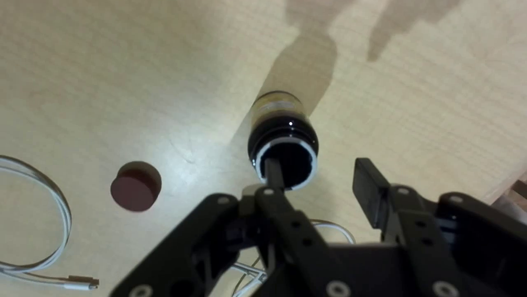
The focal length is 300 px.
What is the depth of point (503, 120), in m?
0.26
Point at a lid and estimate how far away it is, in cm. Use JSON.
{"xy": [133, 191], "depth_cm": 26.0}
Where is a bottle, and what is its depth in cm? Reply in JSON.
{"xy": [282, 128], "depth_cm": 17.8}
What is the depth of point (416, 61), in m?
0.24
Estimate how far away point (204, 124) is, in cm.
25.9
